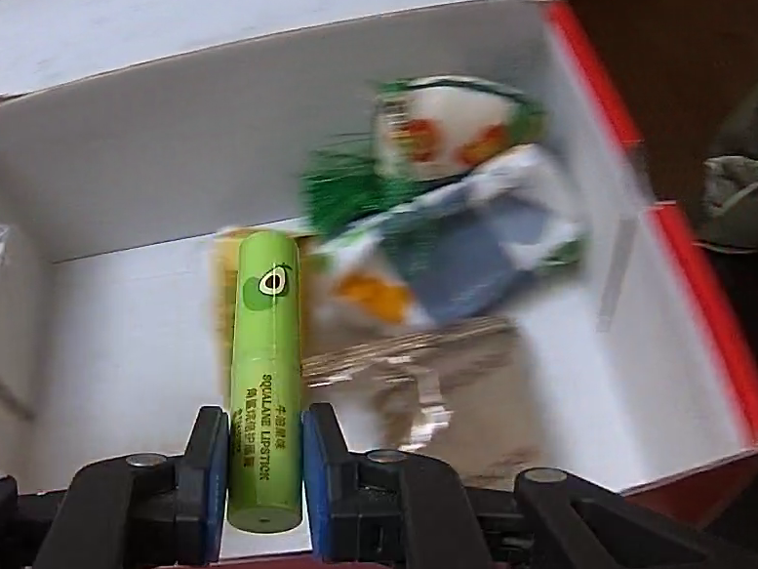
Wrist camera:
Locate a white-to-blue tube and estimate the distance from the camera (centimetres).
Not visible
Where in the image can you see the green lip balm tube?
(264, 369)
